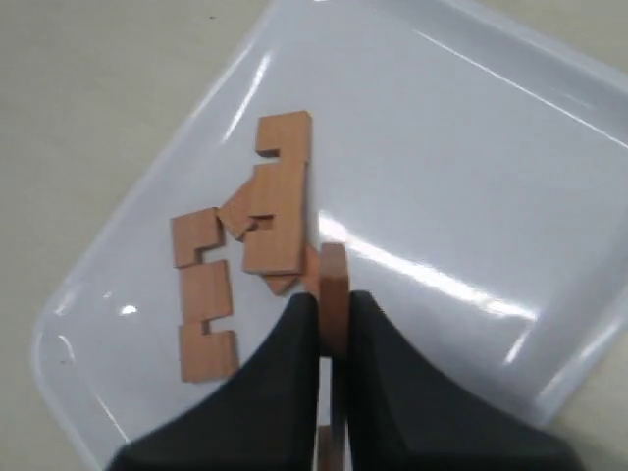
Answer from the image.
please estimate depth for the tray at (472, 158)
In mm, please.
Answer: ~193 mm.
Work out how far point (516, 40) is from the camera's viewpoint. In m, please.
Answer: ~0.191 m.
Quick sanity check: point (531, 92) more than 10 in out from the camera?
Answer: No.
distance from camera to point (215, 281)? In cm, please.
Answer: ~22.0 cm.
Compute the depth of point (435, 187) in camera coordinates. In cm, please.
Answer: ~19.6 cm.
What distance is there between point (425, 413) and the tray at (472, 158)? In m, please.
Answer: ~0.146 m.
